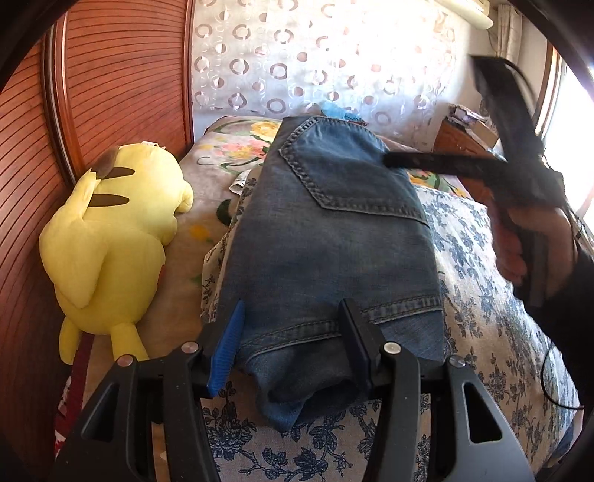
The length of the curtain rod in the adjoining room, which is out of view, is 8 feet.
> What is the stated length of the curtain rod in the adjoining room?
8 feet
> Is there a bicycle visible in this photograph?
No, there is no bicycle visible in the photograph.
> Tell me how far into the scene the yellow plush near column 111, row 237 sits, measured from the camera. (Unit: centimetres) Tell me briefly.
27.4 cm or so.
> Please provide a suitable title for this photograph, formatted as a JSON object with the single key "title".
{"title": "Gripper Handling Folded Denim on a Bed"}
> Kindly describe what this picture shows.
The picture shows black gripper jaws in front of folded blue denim on a bed with floral fabrics, with a yellow plush toy to the left and a hand holding a black device to the right.
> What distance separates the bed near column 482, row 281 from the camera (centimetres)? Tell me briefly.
Depth: 18.4 cm.
